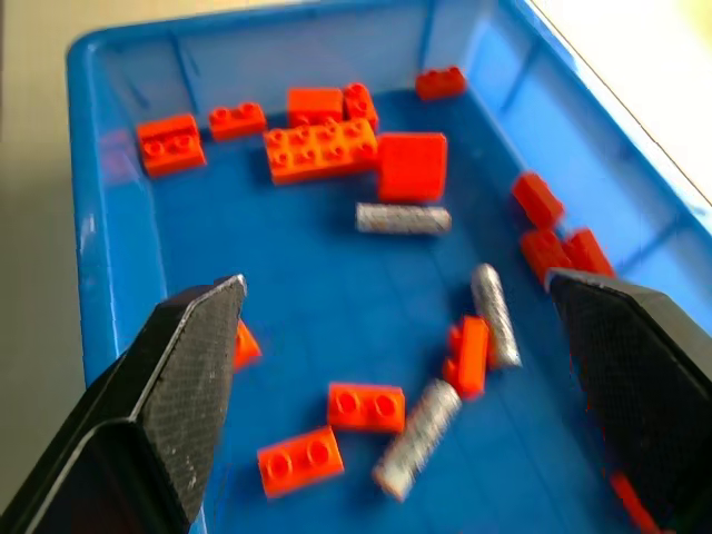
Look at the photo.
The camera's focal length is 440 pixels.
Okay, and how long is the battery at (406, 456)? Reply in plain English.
About 1.8 inches.

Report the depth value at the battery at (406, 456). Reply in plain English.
Estimated at 6.2 inches.

